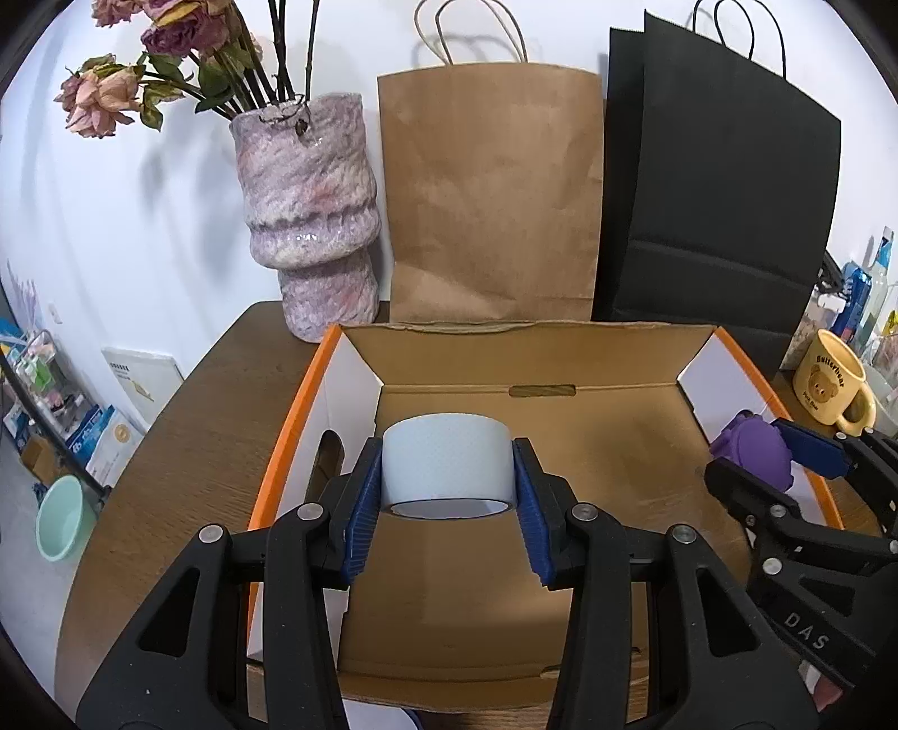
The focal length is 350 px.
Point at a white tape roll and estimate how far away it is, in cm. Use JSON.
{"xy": [447, 465], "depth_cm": 9.0}
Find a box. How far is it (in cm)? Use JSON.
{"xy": [450, 624], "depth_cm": 14.4}
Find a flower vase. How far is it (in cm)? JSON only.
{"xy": [303, 170], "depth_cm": 22.3}
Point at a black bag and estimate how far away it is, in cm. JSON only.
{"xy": [718, 267], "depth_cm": 22.6}
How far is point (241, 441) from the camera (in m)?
0.242
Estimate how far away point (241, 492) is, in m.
0.205
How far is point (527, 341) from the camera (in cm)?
25.1
